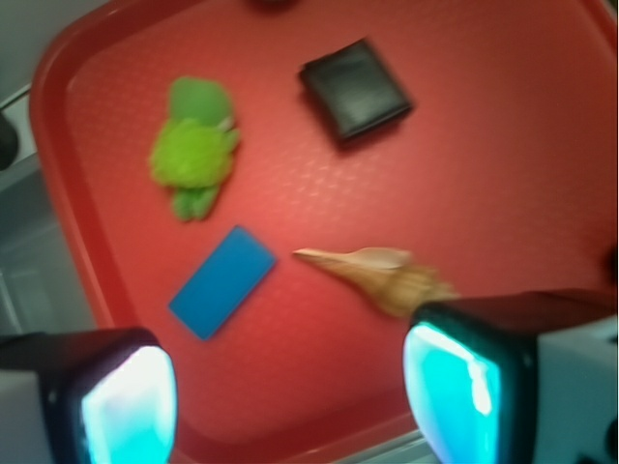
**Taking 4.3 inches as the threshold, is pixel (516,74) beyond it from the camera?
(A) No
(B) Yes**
B

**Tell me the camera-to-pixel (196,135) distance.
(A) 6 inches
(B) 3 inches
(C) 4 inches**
A

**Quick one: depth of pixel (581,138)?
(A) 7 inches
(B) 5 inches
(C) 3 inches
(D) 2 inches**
A

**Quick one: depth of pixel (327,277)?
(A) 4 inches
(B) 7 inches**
B

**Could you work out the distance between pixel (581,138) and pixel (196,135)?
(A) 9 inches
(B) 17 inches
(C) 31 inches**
A

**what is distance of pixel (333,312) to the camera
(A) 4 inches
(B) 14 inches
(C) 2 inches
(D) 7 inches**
D

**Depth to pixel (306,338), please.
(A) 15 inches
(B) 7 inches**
B

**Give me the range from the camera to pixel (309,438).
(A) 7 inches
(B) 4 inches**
A

